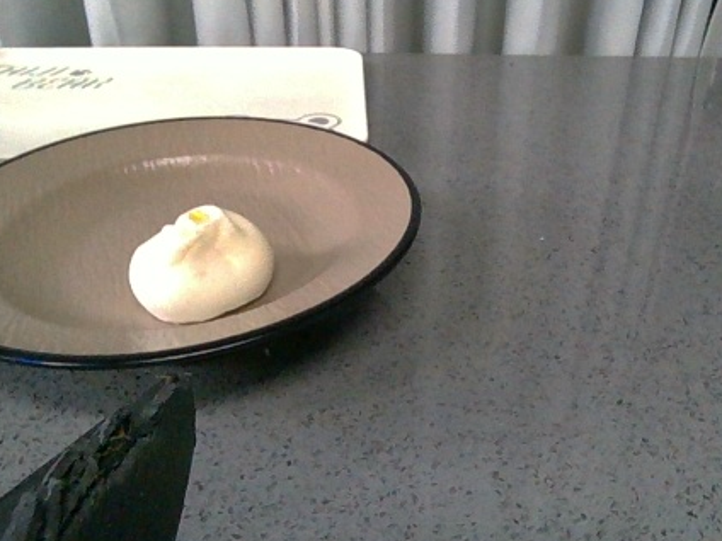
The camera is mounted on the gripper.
How far from the camera would you say the dark grey speckled tabletop at (618, 337) is in centimeters? -> Approximately 30.5 cm
The spot at (166, 142) and the spot at (469, 341): which is further from the camera? -> The spot at (166, 142)
What distance is there between the spot at (469, 341) and the dark grey speckled tabletop at (618, 337) in centimeters? -> Approximately 6.9 cm
Which one is more in the foreground, the spot at (440, 524) or the spot at (285, 271)? -> The spot at (440, 524)
